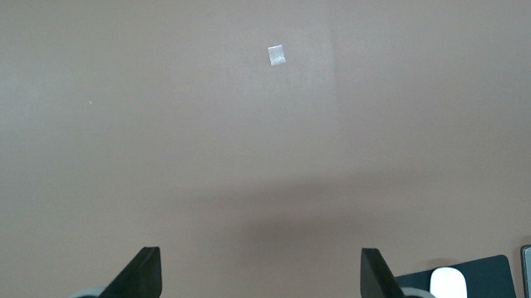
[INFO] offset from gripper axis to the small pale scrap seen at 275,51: 0.1 inches left and 6.0 inches up
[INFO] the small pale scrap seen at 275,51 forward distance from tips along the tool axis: 16.1 inches
